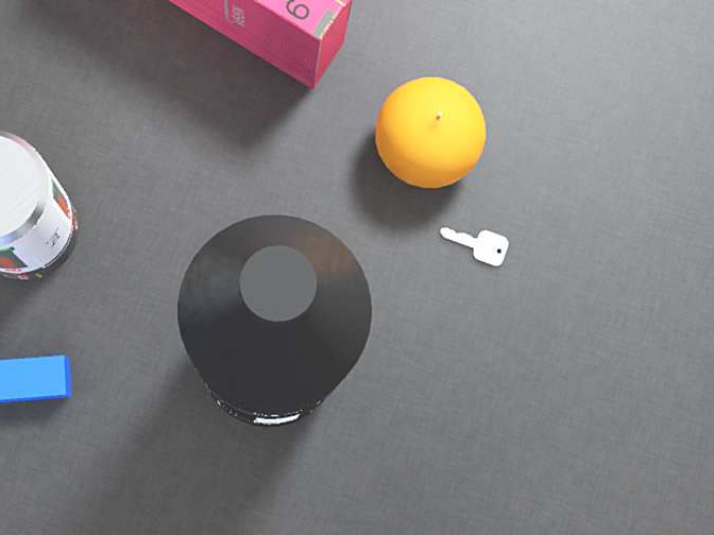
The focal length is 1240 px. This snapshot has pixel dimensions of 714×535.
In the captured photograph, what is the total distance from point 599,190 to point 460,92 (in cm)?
12.6

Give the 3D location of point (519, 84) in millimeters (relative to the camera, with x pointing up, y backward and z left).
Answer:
(123, -831, -109)

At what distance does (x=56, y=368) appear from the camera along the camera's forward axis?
0.753 meters

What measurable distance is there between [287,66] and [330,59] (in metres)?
0.031

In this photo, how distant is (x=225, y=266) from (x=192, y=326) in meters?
0.035

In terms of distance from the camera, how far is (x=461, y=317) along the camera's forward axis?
801 mm

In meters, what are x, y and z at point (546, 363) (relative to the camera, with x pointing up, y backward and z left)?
(-0.062, -0.801, -0.123)

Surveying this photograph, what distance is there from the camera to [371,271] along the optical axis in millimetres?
802

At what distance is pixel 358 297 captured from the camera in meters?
0.549

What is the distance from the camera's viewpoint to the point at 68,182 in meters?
0.795

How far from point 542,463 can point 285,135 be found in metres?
0.270

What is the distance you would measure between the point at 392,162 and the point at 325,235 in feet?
0.730

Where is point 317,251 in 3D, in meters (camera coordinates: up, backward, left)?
(0.007, -0.534, 0.017)

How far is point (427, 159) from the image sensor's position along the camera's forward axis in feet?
2.489

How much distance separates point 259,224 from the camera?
0.552 m

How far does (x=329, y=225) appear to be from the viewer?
804 millimetres

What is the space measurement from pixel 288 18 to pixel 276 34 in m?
0.034

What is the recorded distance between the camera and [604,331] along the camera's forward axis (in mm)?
807
